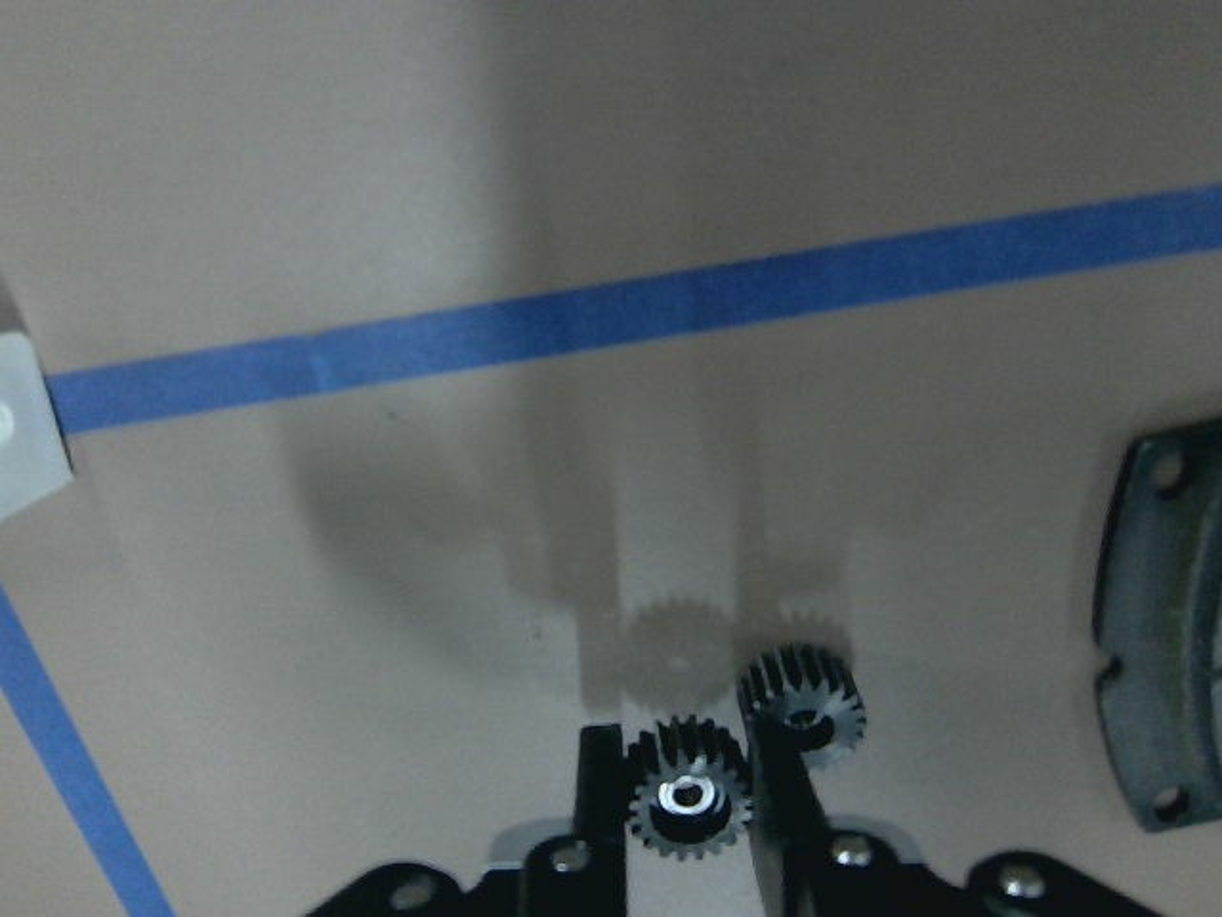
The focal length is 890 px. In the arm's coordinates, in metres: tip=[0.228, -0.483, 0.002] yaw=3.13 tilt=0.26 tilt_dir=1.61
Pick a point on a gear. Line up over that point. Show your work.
Gear: at (690, 807)
Going straight down, the gripper lands at: (684, 779)
Gap right in the image ≈ 0.001 m
Gap up in the image ≈ 0.000 m
Image right, in the arm's axes = (cos(yaw), sin(yaw)) = (cos(3.13), sin(3.13)) = (-1.000, 0.012)
Image up, in the arm's axes = (-sin(yaw), cos(yaw)) = (-0.012, -1.000)
Move = gap right × image right + gap up × image up = 0.001 × (-1.000, 0.012) + 0.000 × (-0.012, -1.000) = (-0.001, 0.000) m
Goal = tip + move = (0.228, -0.483) + (-0.001, 0.000) = (0.227, -0.483) m
Length of the move = √((-0.001)² + 0.000²) = 0.001 m
Lined up already (within 0.02 m)? 0.001 < 0.02, so yes
